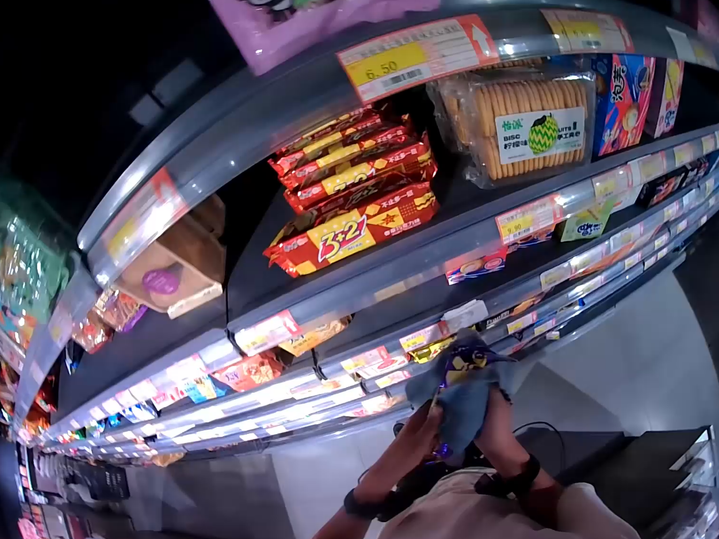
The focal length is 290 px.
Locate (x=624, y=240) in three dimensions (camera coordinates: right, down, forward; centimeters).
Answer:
(59.2, -8.3, 45.8)

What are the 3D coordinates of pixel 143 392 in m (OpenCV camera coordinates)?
(-0.424, 0.224, 0.416)

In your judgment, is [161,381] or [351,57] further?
[161,381]

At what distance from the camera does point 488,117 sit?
252mm

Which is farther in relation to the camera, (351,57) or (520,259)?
(520,259)

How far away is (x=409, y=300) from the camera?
1.829 feet

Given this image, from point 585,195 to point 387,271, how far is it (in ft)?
0.929

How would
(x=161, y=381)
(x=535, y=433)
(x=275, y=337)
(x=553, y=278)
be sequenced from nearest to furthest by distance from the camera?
(x=275, y=337)
(x=161, y=381)
(x=553, y=278)
(x=535, y=433)

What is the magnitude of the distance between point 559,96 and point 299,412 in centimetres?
107.0

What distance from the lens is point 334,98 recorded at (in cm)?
14.9

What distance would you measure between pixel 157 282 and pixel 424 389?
43.8 centimetres

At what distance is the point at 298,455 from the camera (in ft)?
4.999

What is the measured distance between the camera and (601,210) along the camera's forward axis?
40.0 centimetres

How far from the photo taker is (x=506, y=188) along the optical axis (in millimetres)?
314

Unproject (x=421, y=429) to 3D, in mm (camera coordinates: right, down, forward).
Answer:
(80, 210, 338)

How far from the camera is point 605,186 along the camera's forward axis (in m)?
0.279

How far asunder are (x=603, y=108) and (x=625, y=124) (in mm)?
67

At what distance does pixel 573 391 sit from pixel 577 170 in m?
1.303

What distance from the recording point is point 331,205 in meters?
0.325

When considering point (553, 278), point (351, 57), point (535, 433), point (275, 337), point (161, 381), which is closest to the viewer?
point (351, 57)

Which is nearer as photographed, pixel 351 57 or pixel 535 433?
pixel 351 57

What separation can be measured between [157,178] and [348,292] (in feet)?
0.786

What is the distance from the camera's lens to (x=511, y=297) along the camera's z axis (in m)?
0.506
